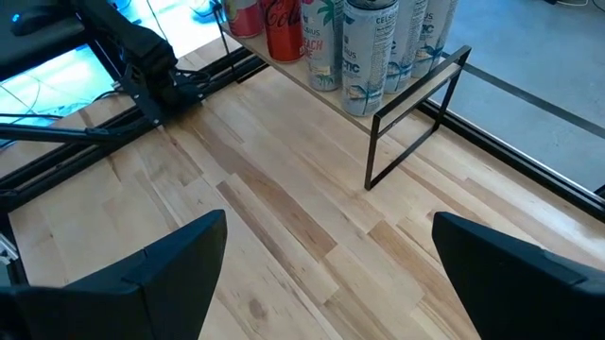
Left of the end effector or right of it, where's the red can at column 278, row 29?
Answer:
left
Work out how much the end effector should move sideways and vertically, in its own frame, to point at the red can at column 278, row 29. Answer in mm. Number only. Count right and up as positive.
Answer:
-57, 92
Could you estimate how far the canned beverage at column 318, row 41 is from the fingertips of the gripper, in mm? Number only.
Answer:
341
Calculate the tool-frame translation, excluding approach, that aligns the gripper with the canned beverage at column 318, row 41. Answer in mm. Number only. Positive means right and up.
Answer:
1, 73
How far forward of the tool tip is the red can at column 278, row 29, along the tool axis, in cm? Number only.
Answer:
40.7
